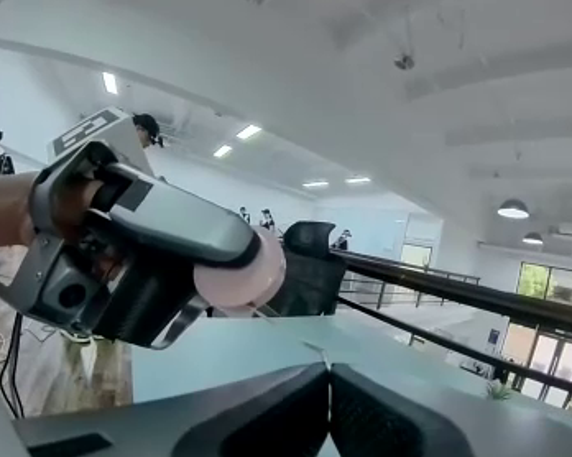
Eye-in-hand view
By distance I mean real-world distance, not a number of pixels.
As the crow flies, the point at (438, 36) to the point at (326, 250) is 3.02m.
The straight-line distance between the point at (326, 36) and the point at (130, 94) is 4.31m.
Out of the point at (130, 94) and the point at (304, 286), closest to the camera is the point at (304, 286).
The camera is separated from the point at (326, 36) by 2.67m.
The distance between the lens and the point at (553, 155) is 2.78m.
